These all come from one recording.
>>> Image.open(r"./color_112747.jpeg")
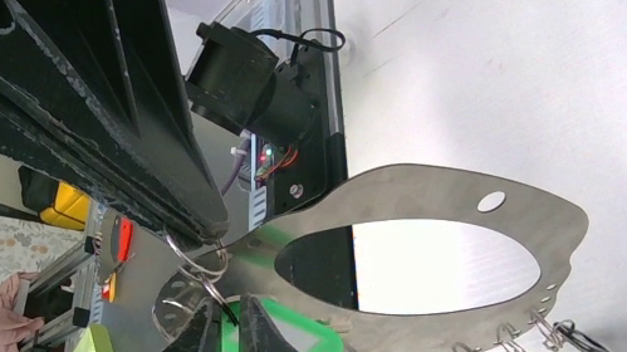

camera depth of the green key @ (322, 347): 19.4 cm.
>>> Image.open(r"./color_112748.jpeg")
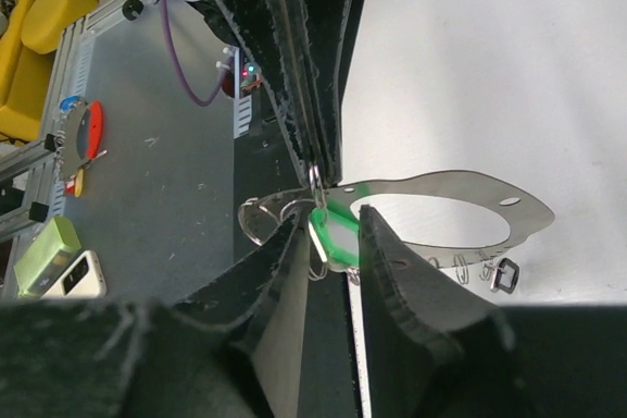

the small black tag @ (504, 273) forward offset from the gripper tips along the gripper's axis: 8.5 cm.
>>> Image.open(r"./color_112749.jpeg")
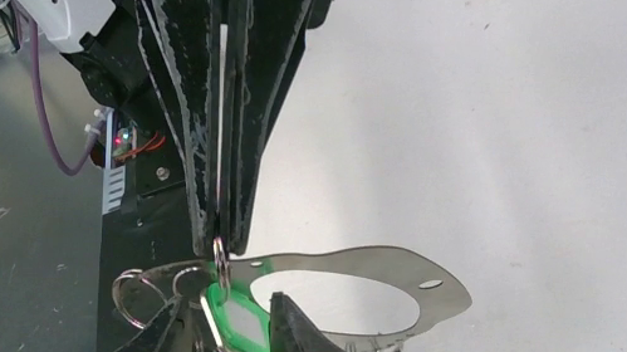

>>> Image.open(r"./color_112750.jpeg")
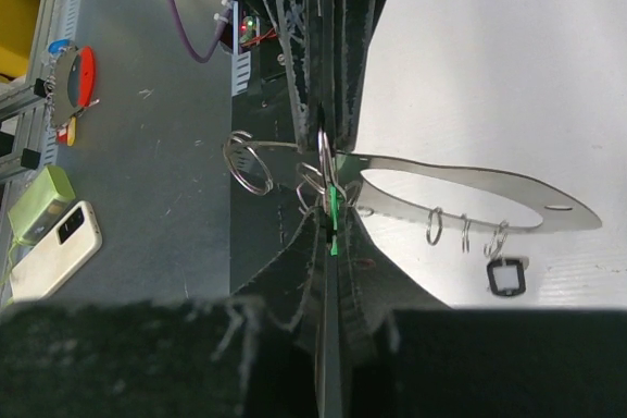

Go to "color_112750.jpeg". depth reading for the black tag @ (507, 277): 37.3 cm.
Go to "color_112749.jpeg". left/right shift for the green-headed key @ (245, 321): Right: 0.5 cm.
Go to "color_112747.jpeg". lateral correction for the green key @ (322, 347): Right: 3.3 cm.
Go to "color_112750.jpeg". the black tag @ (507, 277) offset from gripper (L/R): Right: 13.7 cm.
